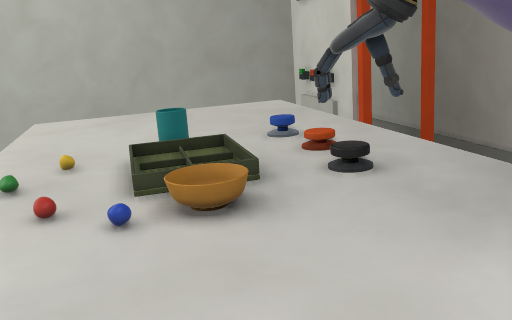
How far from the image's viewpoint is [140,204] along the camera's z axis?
698 mm

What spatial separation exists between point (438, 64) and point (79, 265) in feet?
13.660

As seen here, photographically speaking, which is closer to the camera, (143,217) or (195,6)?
(143,217)

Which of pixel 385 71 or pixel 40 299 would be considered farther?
pixel 385 71

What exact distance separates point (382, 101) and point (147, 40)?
2.505 m

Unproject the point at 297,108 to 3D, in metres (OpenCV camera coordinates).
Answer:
(0.138, -0.171, 1.603)

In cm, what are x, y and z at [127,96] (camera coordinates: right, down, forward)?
(-125.8, -62.2, 472.1)

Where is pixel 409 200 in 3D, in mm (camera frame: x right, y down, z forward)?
(202, 53, 635)

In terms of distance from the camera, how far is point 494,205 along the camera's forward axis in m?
0.595

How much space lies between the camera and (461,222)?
54.9 centimetres

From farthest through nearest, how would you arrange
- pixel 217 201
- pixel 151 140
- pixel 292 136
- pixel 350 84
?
1. pixel 350 84
2. pixel 151 140
3. pixel 292 136
4. pixel 217 201

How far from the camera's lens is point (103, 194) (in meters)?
0.762

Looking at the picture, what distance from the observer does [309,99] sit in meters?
3.593

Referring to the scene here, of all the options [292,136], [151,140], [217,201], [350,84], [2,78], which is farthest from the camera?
[2,78]

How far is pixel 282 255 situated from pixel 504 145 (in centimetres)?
354.4

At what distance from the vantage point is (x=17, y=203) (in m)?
0.746

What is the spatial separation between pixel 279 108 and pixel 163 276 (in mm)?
1213

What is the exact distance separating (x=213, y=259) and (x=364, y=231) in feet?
0.569

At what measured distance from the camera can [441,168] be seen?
77.4 centimetres

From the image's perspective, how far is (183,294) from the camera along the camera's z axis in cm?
43.1

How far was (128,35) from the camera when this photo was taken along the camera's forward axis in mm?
4610

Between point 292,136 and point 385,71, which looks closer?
point 385,71

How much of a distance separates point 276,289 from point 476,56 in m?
3.793
